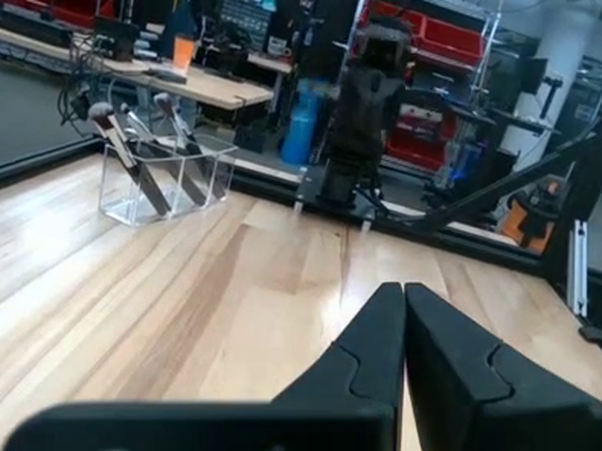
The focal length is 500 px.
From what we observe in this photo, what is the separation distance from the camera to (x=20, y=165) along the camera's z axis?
2.009 ft

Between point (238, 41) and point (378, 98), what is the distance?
218.5 cm

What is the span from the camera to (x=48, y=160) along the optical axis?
2.182 ft

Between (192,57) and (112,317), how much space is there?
212.9 cm

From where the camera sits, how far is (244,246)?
1.959 feet

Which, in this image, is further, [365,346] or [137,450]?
[365,346]

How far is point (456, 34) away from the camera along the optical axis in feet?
12.767

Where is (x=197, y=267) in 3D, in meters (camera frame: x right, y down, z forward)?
(-0.104, 0.043, 0.522)

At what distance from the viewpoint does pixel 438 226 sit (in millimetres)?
766

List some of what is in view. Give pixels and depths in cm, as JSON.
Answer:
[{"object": "holder", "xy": [166, 185], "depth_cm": 60.7}]

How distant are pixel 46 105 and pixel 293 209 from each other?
3.437m

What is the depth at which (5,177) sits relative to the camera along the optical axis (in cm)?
59.0

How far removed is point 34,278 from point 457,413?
0.445 meters

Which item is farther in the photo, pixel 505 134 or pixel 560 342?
pixel 505 134

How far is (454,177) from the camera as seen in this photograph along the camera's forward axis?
383.5cm

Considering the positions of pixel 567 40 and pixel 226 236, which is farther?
pixel 567 40

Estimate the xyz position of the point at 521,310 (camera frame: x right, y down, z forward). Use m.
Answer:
(0.295, 0.113, 0.627)

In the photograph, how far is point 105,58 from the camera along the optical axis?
2.008 m
